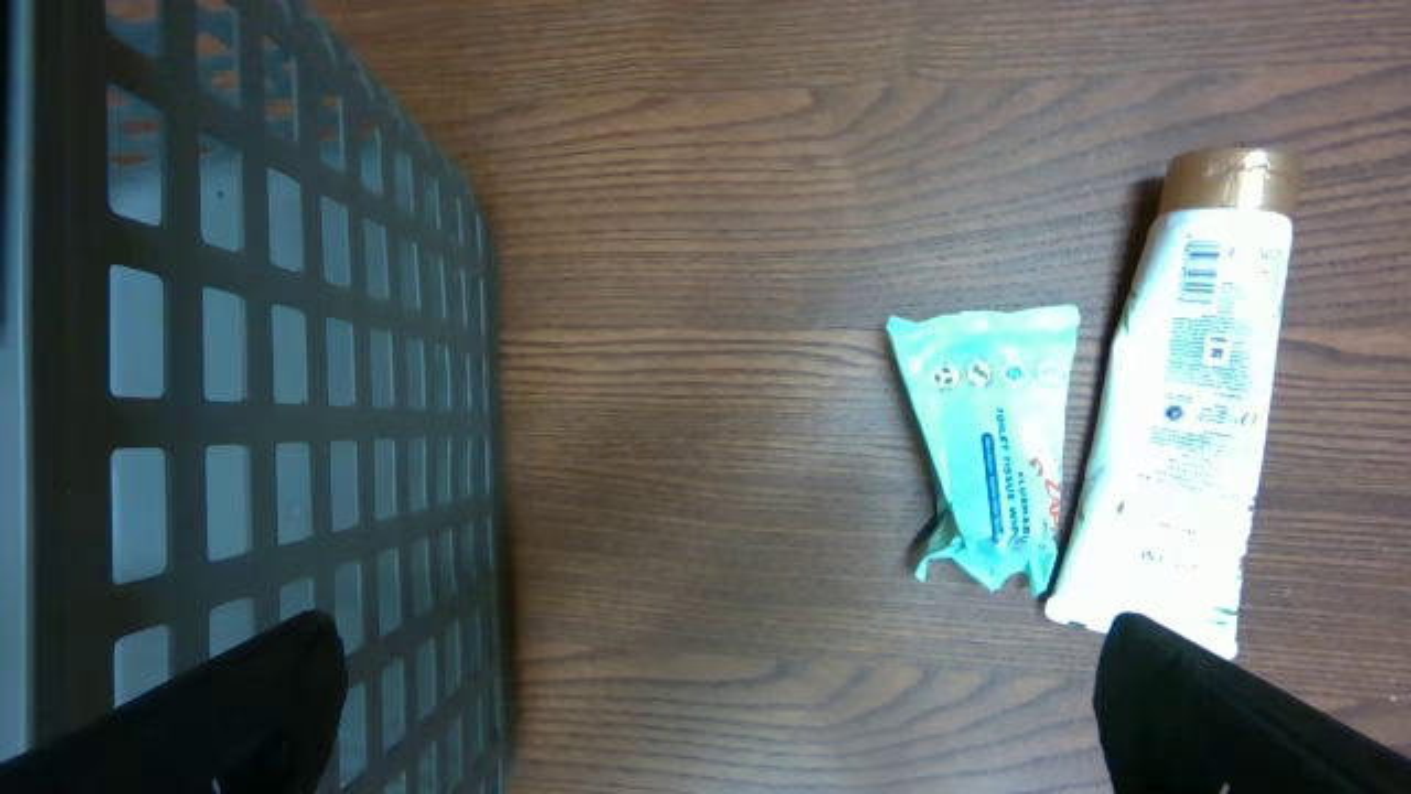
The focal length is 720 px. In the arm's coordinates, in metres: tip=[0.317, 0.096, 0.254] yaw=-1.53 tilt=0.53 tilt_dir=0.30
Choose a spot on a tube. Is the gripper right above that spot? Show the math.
Tube: pixel (1154, 563)
Spot straight below the gripper: (784, 499)
Offset right in the image ≈ 0.159 m
Offset up in the image ≈ -0.023 m
Image right, in the arm's axes = (cos(yaw), sin(yaw)) = (cos(-1.53), sin(-1.53)) = (0.041, -0.999)
Image up, in the arm's axes = (-sin(yaw), cos(yaw)) = (0.999, 0.041)
Move = offset right × image right + offset up × image up = 0.159 × (0.041, -0.999) + (-0.023) × (0.999, 0.041) = (-0.016, -0.160) m
Target = tip + move = (0.317, 0.096) + (-0.016, -0.160) = (0.301, -0.064) m
Length of the move = √((-0.016)² + (-0.160)²) = 0.161 m
Lined up (within 0.02 m)? 0.161 ≥ 0.02, so no
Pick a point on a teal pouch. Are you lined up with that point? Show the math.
Teal pouch: pixel (982, 360)
Spot straight below the gripper: (784, 499)
Offset right in the image ≈ 0.088 m
Offset up in the image ≈ 0.064 m
Image right, in the arm's axes = (cos(yaw), sin(yaw)) = (cos(-1.53), sin(-1.53)) = (0.041, -0.999)
Image up, in the arm's axes = (-sin(yaw), cos(yaw)) = (0.999, 0.041)
Move = offset right × image right + offset up × image up = 0.088 × (0.041, -0.999) + 0.064 × (0.999, 0.041) = (0.068, -0.085) m
Target = tip + move = (0.317, 0.096) + (0.068, -0.085) = (0.385, 0.011) m
Length of the move = √(0.068² + (-0.085)²) = 0.109 m
Lined up (within 0.02 m)? 0.109 ≥ 0.02, so no
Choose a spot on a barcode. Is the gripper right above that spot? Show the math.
Barcode: pixel (1202, 252)
Spot straight below the gripper: (784, 499)
Offset right in the image ≈ 0.174 m
Offset up in the image ≈ 0.108 m
Image right, in the arm's axes = (cos(yaw), sin(yaw)) = (cos(-1.53), sin(-1.53)) = (0.041, -0.999)
Image up, in the arm's axes = (-sin(yaw), cos(yaw)) = (0.999, 0.041)
Move = offset right × image right + offset up × image up = 0.174 × (0.041, -0.999) + 0.108 × (0.999, 0.041) = (0.115, -0.169) m
Target = tip + move = (0.317, 0.096) + (0.115, -0.169) = (0.432, -0.073) m
Length of the move = √(0.115² + (-0.169)²) = 0.204 m
Lined up (within 0.02 m)? 0.204 ≥ 0.02, so no
